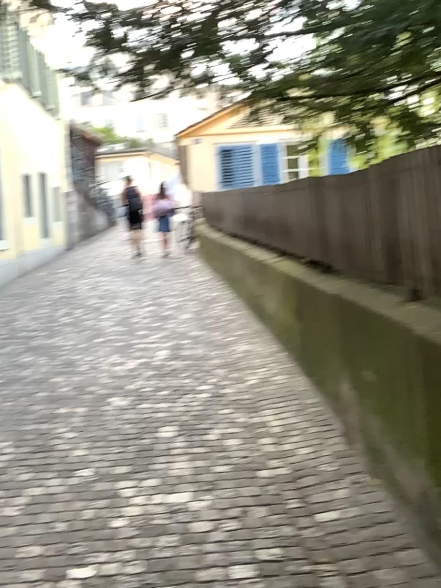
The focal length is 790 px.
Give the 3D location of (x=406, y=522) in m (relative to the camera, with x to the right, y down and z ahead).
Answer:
(0.74, 0.91, 3.22)

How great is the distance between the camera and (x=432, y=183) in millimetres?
3035

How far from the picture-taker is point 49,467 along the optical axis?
4.03 meters

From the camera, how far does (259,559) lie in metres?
3.05

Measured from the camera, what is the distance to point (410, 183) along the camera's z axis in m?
3.30

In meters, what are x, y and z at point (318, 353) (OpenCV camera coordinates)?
(0.62, 0.37, 5.02)

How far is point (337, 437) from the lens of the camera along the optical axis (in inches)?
169

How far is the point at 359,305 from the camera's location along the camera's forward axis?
12.6 ft

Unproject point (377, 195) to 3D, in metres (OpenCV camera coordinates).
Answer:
(0.77, -0.48, 3.82)

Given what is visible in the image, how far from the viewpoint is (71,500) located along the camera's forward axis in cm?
362

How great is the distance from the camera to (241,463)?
403cm

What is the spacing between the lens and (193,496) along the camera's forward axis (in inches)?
143
